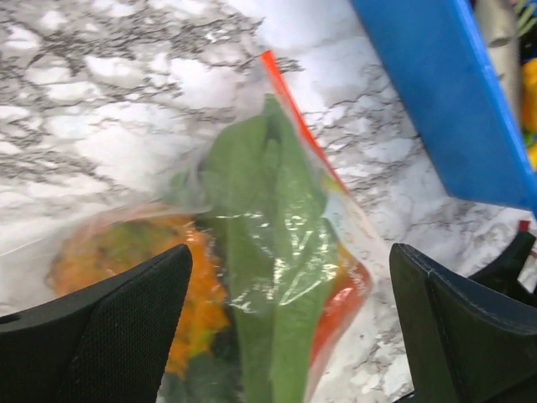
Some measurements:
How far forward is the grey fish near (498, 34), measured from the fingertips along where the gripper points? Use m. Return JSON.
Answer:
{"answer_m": 0.272}
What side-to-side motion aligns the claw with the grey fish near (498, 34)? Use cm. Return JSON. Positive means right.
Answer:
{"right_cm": 19.7}
